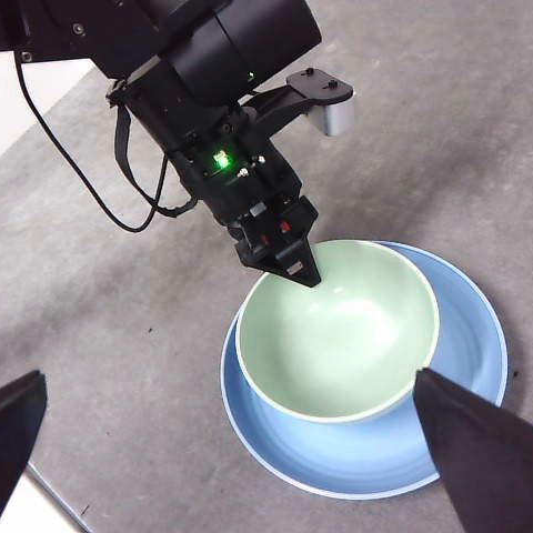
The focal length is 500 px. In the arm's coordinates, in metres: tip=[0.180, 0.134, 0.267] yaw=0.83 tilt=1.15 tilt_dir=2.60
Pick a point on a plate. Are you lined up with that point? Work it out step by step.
Plate: at (471, 332)
Where the gripper would land if lowered vertically: below the image
Gap right in the image ≈ 0.083 m
Gap up in the image ≈ 0.140 m
Image right, in the arm's axes = (cos(yaw), sin(yaw)) = (cos(0.83), sin(0.83)) = (0.675, 0.738)
Image up, in the arm's axes = (-sin(yaw), cos(yaw)) = (-0.738, 0.675)
Move = gap right × image right + gap up × image up = 0.083 × (0.675, 0.738) + 0.140 × (-0.738, 0.675) = (-0.047, 0.156) m
Goal = tip + move = (0.180, 0.134) + (-0.047, 0.156) = (0.133, 0.290) m
Distance to move = √((-0.047)² + 0.156²) = 0.163 m
Lined up (within 0.02 m)? 0.163 ≥ 0.02, so no
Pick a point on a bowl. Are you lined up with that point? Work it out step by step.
Bowl: at (338, 332)
Where the gripper would land if lowered vertically: below the image
Gap right in the image ≈ -0.006 m
Gap up in the image ≈ 0.161 m
Image right, in the arm's axes = (cos(yaw), sin(yaw)) = (cos(0.83), sin(0.83)) = (0.675, 0.738)
Image up, in the arm's axes = (-sin(yaw), cos(yaw)) = (-0.738, 0.675)
Move = gap right × image right + gap up × image up = -0.006 × (0.675, 0.738) + 0.161 × (-0.738, 0.675) = (-0.123, 0.104) m
Goal = tip + move = (0.180, 0.134) + (-0.123, 0.104) = (0.057, 0.238) m
Distance to move = √((-0.123)² + 0.104²) = 0.161 m
Lined up (within 0.02 m)? 0.161 ≥ 0.02, so no
